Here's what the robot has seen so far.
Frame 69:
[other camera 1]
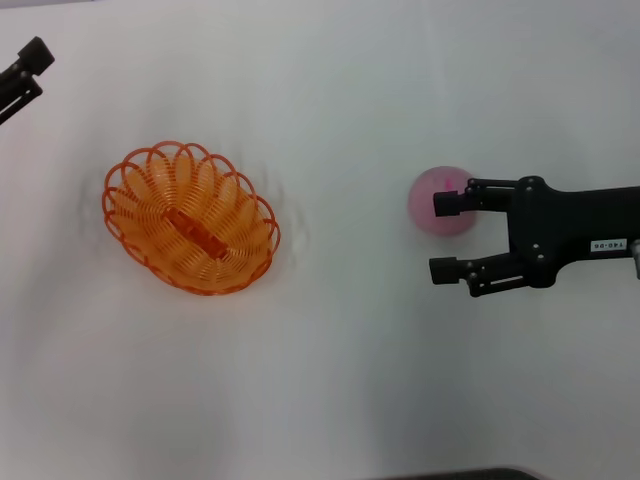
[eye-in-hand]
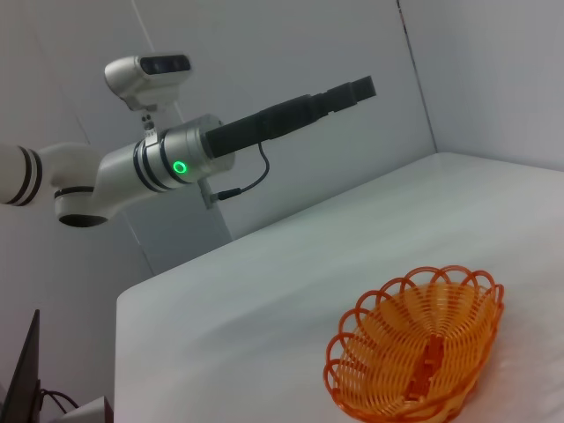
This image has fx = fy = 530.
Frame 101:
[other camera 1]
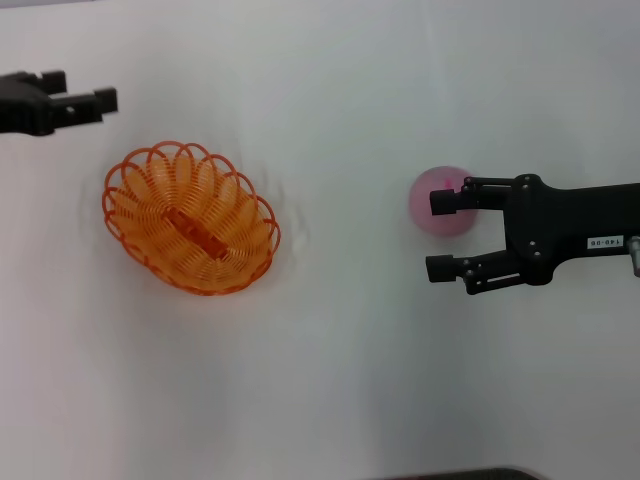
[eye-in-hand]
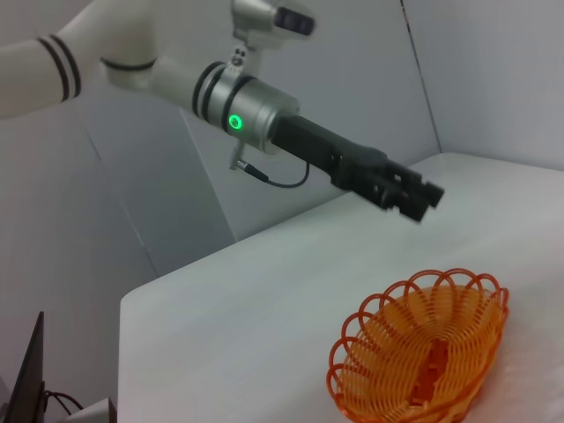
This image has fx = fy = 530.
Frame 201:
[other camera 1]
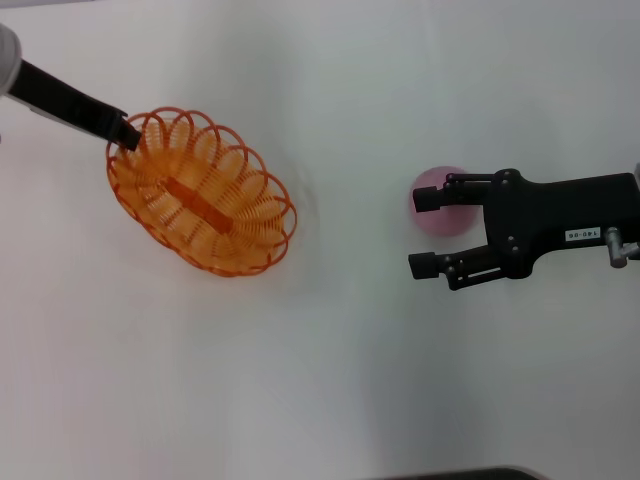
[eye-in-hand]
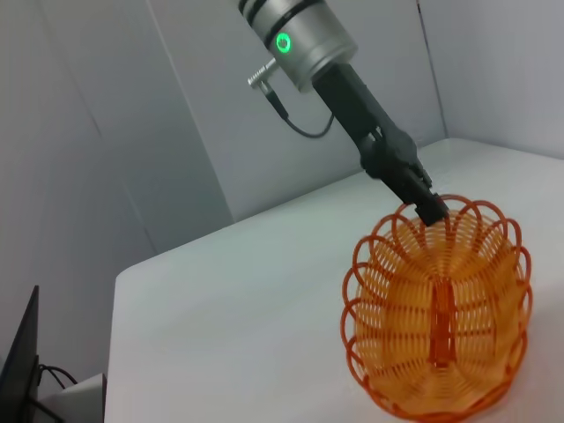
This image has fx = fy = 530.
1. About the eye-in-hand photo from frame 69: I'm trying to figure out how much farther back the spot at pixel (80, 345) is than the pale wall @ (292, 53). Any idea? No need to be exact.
approximately 38 cm
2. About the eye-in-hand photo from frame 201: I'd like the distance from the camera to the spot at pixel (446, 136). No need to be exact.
approximately 94 cm
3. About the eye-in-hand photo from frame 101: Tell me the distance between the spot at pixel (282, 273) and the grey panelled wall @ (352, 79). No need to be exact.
approximately 38 cm
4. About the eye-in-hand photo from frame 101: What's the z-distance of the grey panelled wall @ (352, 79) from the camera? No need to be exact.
approximately 90 cm
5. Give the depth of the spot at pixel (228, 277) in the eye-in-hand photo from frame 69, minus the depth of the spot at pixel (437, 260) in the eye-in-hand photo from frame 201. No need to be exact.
33 cm
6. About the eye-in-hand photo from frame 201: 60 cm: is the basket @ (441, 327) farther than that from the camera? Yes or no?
no
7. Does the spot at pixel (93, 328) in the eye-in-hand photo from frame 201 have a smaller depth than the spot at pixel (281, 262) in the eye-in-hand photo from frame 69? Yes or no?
no
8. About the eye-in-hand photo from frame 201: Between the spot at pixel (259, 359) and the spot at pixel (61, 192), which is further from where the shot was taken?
the spot at pixel (61, 192)
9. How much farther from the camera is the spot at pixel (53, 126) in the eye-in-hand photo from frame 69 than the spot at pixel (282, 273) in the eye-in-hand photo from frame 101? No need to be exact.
41 cm
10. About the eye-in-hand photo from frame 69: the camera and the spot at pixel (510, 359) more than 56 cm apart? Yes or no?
no
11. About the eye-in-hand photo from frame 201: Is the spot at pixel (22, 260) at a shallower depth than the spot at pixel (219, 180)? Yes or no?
no
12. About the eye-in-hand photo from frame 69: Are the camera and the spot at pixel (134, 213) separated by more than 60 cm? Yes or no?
yes
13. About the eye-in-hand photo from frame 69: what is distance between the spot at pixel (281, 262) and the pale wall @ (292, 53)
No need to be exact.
approximately 35 cm
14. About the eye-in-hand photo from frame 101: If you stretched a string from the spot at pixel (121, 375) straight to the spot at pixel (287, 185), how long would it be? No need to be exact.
approximately 42 cm
